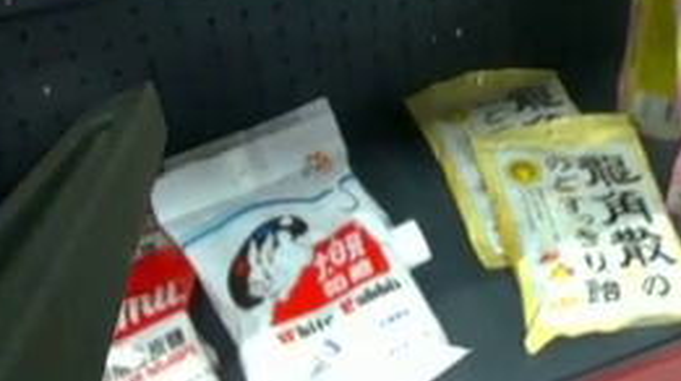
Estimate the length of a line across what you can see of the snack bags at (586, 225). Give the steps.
Physical span ≈ 12.3 cm
Edges: (505, 247), (664, 204)
Apparent span = √((664 - 505)² + (247 - 204)²) = 165 px
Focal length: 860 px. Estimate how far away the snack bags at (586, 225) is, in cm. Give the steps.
Depth = focal length × physical span / apparent span = 860 × 12.3 / 165 = 64.1 cm
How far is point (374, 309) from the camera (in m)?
0.550
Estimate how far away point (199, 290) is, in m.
0.566
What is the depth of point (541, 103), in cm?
70.4
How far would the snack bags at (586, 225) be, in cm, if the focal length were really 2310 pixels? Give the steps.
Depth = focal length × physical span / apparent span = 2310 × 12.3 / 165 = 172.2 cm
